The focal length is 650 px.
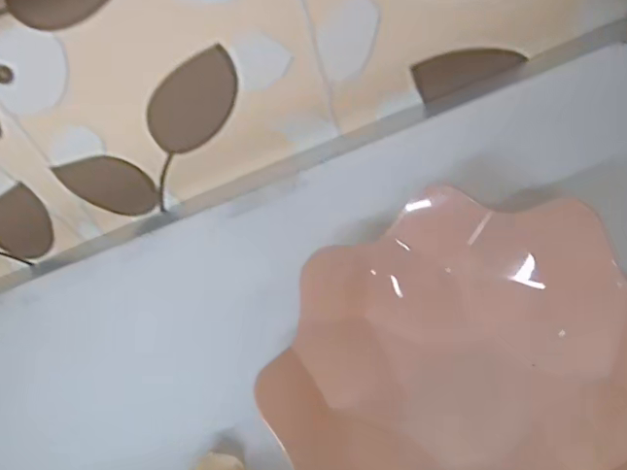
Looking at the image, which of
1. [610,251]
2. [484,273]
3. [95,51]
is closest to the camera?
[610,251]

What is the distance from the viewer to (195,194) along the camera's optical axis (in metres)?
0.67

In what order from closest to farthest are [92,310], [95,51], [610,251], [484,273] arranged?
[610,251] → [484,273] → [95,51] → [92,310]

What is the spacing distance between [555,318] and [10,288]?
21.67 inches

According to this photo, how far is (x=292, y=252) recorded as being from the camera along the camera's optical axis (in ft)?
1.85

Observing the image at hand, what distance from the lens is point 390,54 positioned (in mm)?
585

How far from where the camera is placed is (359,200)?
569 millimetres

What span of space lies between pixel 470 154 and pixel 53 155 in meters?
0.37

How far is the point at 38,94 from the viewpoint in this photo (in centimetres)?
55.6

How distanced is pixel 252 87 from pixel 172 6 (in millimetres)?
97

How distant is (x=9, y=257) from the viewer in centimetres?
68.6

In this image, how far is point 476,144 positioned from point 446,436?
0.24m

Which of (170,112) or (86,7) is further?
(170,112)

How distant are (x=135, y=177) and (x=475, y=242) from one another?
13.49 inches

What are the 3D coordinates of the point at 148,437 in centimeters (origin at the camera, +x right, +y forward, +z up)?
(-13.3, 51.0, -15.4)

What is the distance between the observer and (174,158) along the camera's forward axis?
0.63 m

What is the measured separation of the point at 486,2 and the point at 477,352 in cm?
28.2

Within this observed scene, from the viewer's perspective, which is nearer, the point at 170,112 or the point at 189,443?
the point at 189,443

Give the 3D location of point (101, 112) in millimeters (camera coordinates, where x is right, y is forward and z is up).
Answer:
(-187, 579, 100)

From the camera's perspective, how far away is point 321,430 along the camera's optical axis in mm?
427

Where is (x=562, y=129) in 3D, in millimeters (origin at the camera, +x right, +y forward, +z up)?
(198, 538, 76)

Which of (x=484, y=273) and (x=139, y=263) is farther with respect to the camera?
(x=139, y=263)

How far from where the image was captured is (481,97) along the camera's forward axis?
0.58 meters
